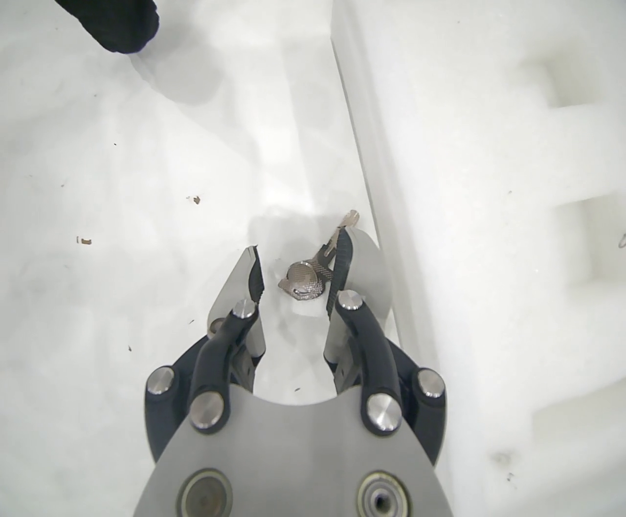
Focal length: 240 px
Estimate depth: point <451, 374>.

about 10.0 centimeters

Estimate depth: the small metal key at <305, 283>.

about 13.4 centimeters

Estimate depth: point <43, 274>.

about 15.4 centimeters

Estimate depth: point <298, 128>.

about 14.0 centimeters

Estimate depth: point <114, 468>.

about 15.2 centimeters

